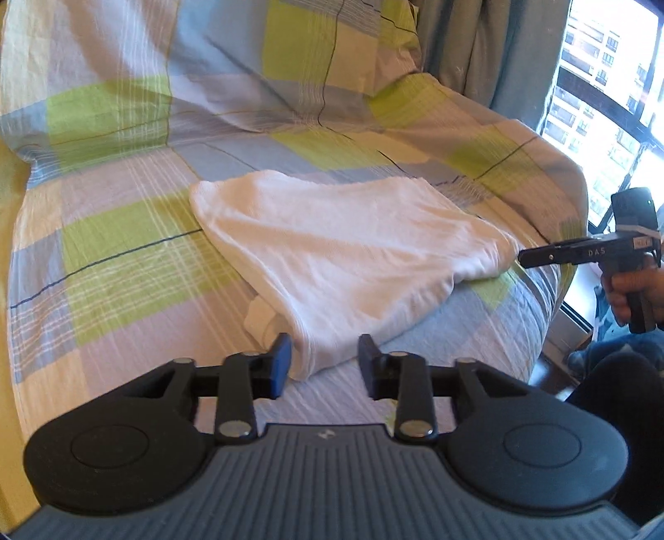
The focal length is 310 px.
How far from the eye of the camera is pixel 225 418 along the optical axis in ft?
0.20

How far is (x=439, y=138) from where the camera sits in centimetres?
60.3

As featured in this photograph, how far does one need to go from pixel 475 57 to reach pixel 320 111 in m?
0.43

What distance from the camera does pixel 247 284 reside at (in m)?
0.23

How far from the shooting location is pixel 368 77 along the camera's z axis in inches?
24.27

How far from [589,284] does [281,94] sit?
4.795 ft

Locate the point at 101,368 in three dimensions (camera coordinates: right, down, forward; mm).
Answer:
(-141, 64, 150)

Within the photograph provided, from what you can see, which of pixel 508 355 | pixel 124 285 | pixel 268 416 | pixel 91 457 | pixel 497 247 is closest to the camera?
pixel 91 457

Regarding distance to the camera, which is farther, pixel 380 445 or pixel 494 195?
pixel 494 195

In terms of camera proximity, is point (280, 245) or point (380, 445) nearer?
point (380, 445)

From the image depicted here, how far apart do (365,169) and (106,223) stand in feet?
1.23

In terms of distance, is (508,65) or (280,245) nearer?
(280,245)

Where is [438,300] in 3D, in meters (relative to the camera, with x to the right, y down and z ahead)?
(0.095, 0.030, 0.251)

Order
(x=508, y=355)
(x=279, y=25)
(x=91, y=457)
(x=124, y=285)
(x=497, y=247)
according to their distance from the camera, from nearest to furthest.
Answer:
(x=91, y=457) → (x=124, y=285) → (x=508, y=355) → (x=497, y=247) → (x=279, y=25)

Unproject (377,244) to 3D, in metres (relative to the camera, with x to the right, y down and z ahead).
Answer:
(0.051, -0.020, 0.304)

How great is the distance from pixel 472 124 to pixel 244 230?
0.57 metres

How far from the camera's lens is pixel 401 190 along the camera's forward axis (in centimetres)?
41.7

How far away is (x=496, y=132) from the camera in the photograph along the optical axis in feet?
1.76

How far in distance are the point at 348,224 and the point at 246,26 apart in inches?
13.40

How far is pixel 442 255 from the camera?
311 mm

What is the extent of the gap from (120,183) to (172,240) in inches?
5.26

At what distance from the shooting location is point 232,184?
300 mm

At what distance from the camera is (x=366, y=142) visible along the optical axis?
57.5 cm
